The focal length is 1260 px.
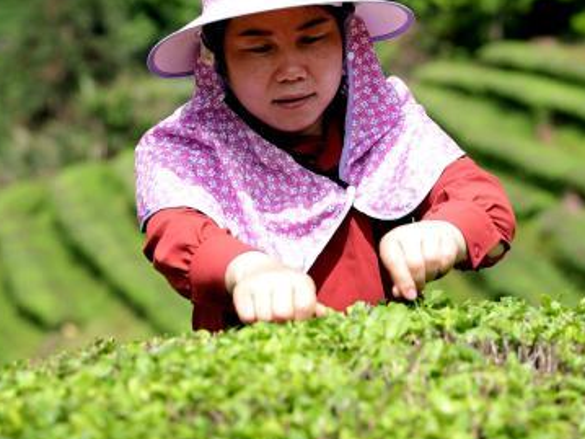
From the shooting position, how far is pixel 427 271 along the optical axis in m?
2.68

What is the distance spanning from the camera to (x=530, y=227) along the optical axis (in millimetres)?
19141

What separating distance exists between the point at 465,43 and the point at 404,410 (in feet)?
85.8

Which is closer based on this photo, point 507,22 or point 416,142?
point 416,142

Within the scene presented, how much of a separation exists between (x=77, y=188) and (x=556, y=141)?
9.70m

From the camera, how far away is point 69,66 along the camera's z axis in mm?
33822

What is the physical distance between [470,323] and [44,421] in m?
0.92

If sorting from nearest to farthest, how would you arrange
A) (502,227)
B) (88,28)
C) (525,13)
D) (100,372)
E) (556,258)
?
1. (100,372)
2. (502,227)
3. (556,258)
4. (525,13)
5. (88,28)

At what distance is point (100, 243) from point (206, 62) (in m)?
19.8

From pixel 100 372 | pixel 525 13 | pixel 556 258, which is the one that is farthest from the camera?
pixel 525 13

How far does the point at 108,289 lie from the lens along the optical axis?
71.4 ft

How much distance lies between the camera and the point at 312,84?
298cm

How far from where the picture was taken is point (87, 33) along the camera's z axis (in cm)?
3376

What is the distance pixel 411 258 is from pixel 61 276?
812 inches

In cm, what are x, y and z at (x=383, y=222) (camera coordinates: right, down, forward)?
(22, 1, 306)

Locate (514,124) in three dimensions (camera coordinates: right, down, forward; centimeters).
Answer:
(391, -167, 2225)

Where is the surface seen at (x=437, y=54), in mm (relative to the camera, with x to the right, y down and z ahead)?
(3219, -3654, 27988)

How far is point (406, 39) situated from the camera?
28736 mm

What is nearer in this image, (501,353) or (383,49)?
(501,353)

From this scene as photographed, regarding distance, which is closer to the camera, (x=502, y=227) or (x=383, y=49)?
(x=502, y=227)

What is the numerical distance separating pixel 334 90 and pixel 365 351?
0.96 meters

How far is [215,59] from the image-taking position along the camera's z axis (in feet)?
10.2

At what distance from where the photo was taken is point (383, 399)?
2.04 m
